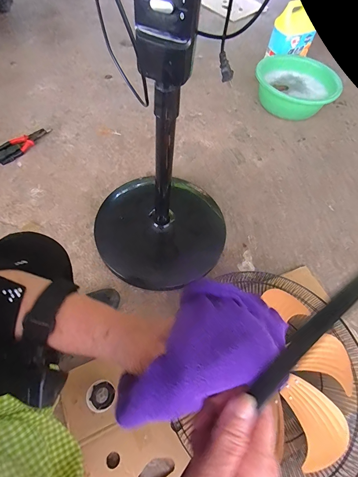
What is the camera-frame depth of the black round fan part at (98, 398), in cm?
62.7
